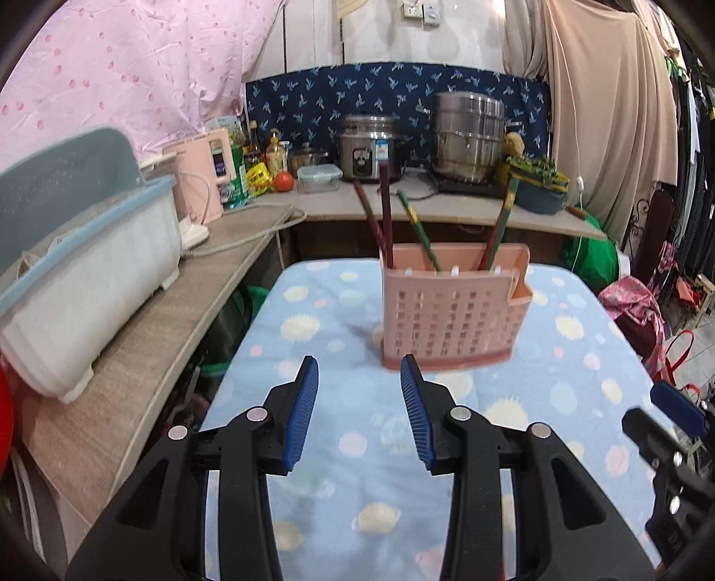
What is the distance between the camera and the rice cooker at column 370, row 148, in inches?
around 34.4in
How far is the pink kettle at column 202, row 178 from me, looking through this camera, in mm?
around 524mm
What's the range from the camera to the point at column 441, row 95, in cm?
around 73.5cm
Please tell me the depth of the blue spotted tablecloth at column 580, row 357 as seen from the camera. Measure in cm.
around 31.0cm
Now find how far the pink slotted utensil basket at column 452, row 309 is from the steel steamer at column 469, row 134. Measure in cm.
around 74.9cm
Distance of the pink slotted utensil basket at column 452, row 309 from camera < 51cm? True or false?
true
